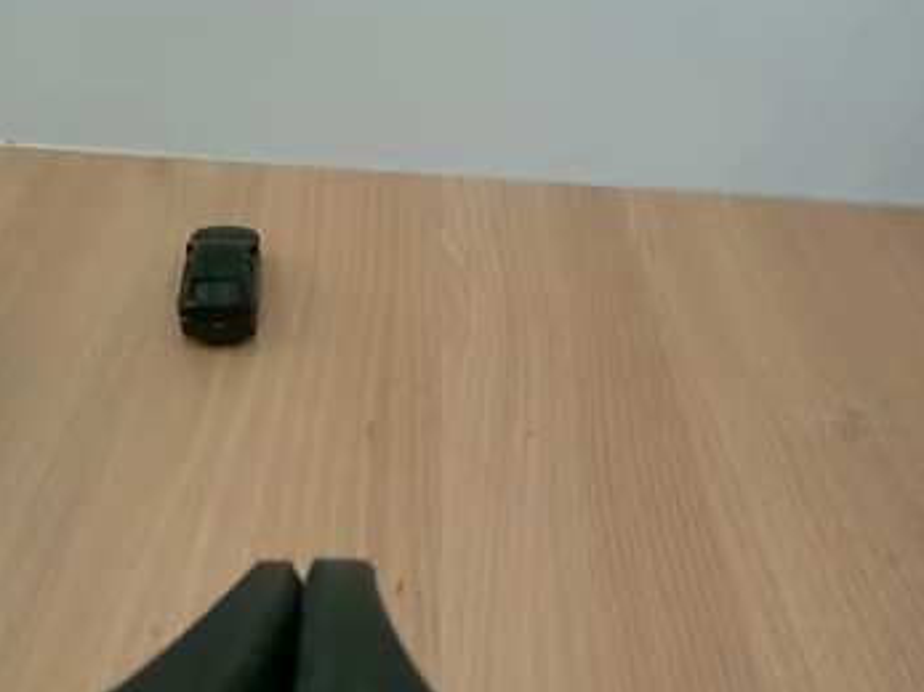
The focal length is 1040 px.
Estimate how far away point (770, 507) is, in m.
0.318
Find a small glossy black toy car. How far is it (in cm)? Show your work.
Location: (222, 254)
Opposite edges: (182, 284), (259, 284)
Apparent span = 259 - 182 = 77 px
Physical span: about 2.7 cm
Depth = focal length * physical span / apparent span = 1040 * 2.7 / 77 = 36.5 cm
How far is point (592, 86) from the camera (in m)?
0.460
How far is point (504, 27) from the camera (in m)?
0.445
